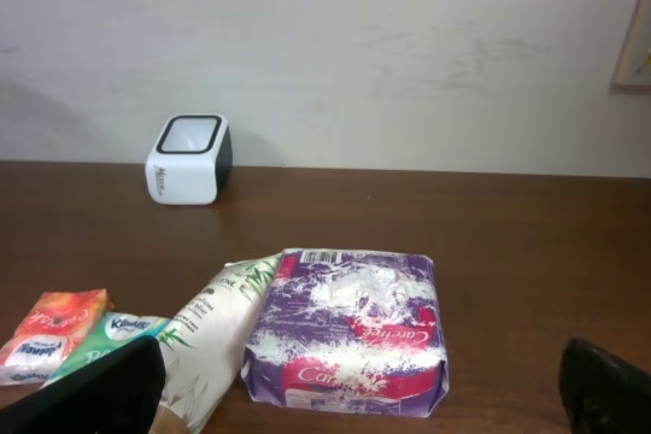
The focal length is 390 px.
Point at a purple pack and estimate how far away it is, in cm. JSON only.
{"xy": [347, 356], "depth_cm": 23.9}
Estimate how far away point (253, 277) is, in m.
0.336
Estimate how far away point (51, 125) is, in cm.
62.5
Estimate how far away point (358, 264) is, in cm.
30.6
